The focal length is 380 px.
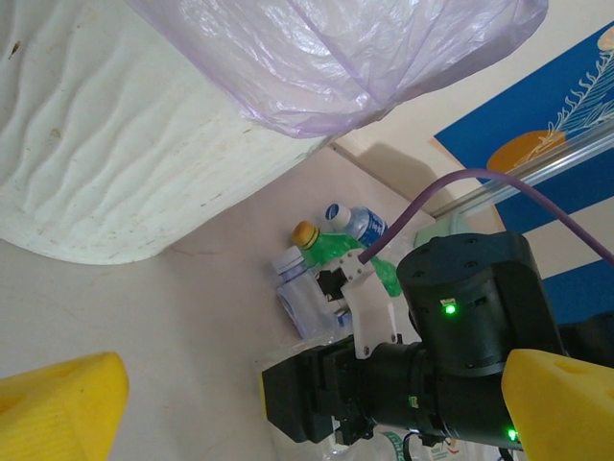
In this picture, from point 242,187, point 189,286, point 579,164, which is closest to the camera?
point 242,187

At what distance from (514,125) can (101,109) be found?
78.6 cm

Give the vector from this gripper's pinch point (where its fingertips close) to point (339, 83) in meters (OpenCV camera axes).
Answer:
(0.010, -0.090, 0.049)

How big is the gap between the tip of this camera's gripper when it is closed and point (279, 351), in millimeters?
295

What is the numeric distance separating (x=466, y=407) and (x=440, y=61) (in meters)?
0.182

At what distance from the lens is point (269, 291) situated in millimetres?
402

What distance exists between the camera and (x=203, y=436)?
11.13 inches

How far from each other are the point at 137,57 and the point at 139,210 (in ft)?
0.338

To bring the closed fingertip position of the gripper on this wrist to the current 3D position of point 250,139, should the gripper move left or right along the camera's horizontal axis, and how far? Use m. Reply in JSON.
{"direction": "left", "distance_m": 0.027}

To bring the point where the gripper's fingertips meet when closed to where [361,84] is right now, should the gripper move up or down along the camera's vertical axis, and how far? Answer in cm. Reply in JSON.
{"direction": "up", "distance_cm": 9.2}

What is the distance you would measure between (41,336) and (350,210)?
1.277 ft

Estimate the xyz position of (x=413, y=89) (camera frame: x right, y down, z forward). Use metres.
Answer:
(0.049, -0.065, 0.173)

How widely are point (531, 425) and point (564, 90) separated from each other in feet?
2.592

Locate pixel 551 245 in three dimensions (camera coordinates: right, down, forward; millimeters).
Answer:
(522, 33, 800)

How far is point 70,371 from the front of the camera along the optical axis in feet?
0.264

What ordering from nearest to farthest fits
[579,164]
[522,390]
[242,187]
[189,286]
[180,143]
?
[522,390] < [180,143] < [242,187] < [189,286] < [579,164]

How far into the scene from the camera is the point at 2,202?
21.1 cm

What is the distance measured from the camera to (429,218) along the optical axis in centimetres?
89.7

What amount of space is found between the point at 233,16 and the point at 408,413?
0.234 metres

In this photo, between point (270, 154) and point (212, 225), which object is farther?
point (212, 225)

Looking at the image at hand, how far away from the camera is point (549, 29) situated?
0.572 m

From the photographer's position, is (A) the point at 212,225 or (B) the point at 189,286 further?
(A) the point at 212,225

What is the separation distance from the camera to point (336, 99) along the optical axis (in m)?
0.151

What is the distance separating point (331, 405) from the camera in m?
0.251

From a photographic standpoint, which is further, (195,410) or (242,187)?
(195,410)

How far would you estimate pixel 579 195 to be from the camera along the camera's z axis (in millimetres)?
790

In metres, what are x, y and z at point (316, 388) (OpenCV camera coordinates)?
(0.006, 0.110, 0.261)
